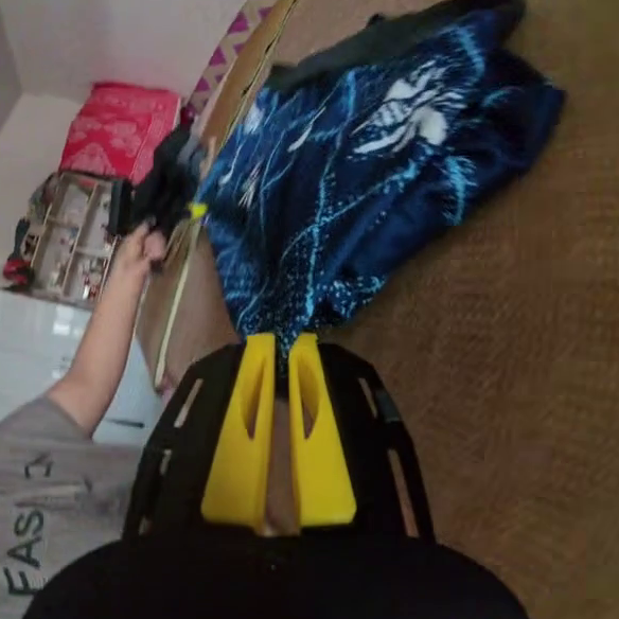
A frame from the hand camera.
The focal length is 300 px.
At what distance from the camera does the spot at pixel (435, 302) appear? 15.1 centimetres
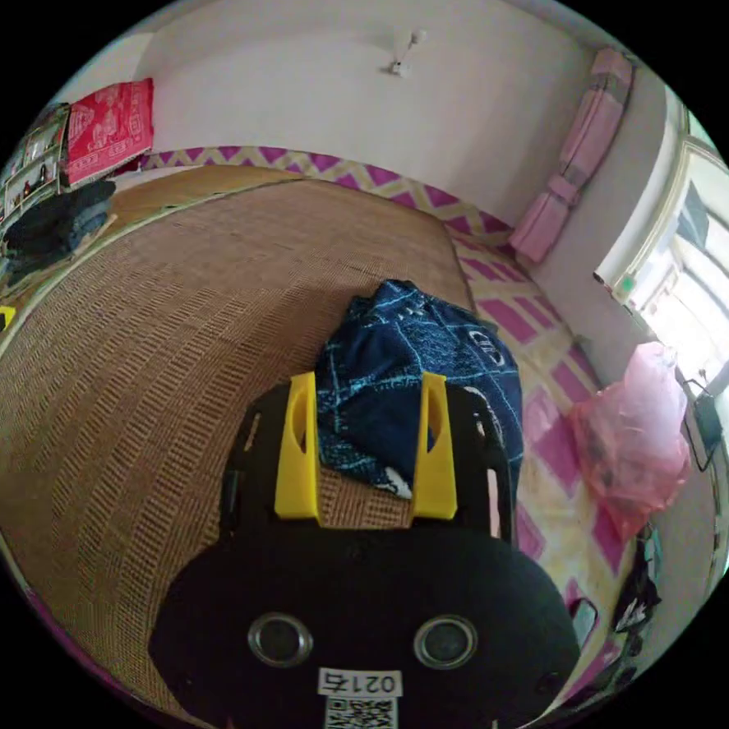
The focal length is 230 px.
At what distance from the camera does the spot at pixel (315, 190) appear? 94.2 centimetres
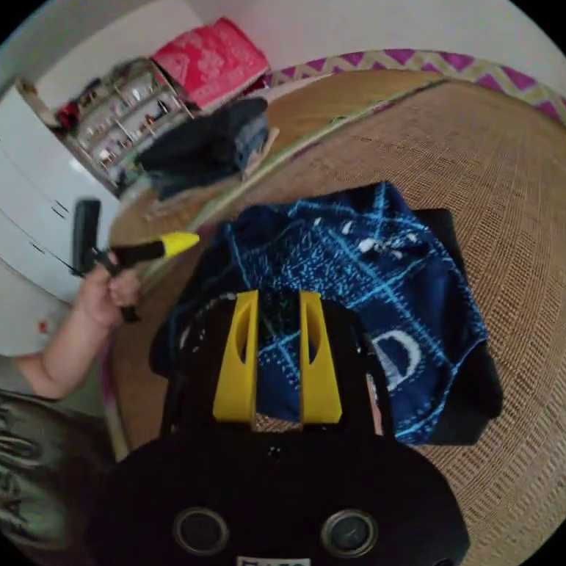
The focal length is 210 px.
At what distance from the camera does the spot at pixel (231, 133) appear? 36.0 centimetres
